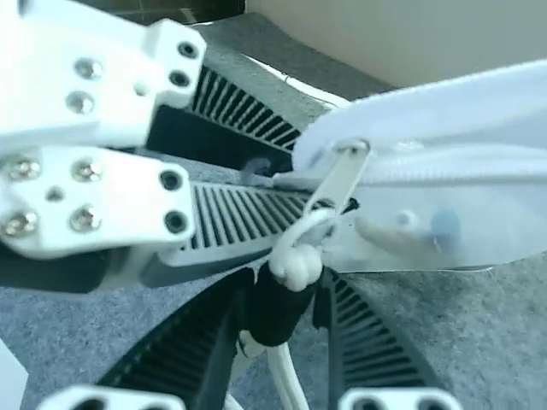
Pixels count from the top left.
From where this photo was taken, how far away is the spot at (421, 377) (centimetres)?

8.1 cm

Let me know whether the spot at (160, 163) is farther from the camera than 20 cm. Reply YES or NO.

NO

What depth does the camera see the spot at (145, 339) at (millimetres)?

92 mm

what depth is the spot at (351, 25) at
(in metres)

0.578 m

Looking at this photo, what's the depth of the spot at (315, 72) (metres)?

0.580 m

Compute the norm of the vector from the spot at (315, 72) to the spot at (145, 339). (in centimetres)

54.7 cm

